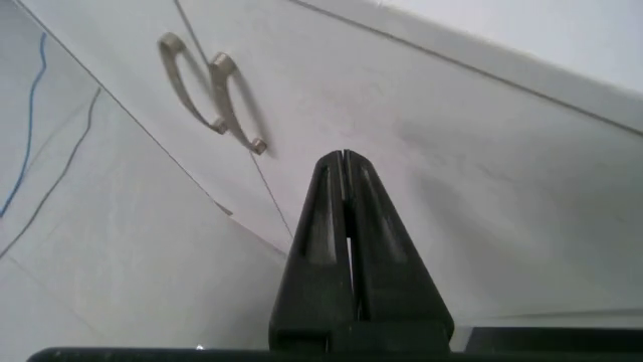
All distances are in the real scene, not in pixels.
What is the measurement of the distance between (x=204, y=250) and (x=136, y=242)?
0.226m

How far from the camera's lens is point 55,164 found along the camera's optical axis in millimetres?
1153

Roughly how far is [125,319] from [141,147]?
0.551 metres

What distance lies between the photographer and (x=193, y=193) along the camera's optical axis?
3.391 ft

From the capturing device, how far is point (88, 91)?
126.6 centimetres

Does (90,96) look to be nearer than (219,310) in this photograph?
No

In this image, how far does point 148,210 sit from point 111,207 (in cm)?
13.6

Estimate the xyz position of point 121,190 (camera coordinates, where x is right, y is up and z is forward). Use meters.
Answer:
(-0.652, -0.037, 1.075)

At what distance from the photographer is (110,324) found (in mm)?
921

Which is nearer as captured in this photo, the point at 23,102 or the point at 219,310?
the point at 219,310

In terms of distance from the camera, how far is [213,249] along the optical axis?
3.150 ft

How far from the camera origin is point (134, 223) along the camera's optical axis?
1.023m

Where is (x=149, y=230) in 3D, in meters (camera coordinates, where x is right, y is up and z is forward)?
(-0.524, -0.159, 1.007)

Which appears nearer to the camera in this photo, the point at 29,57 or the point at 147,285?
the point at 147,285

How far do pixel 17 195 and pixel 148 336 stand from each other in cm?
71.2

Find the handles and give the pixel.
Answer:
(216, 97)

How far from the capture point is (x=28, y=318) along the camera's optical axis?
0.950 meters

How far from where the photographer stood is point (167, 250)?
97.7 centimetres
